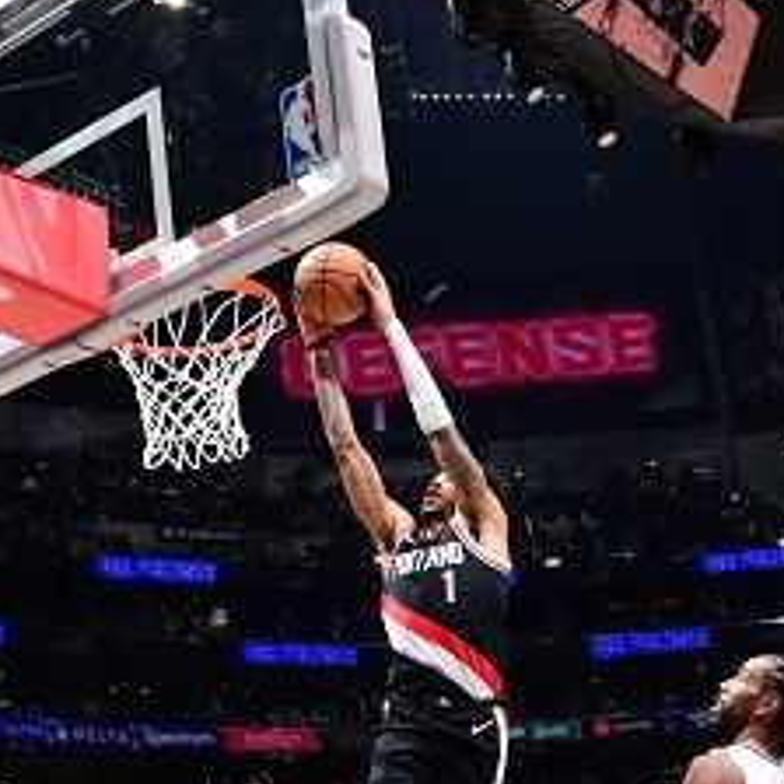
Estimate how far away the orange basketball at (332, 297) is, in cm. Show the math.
Edges: (327, 241), (327, 339)
Physical size: about 28.5 cm
Apparent size = 339 - 241 = 98 px
Focal length: about 1820 px
Distance from the camera = focal length * physical size / apparent size = 1820 * 28.5 / 98 = 529.3 cm
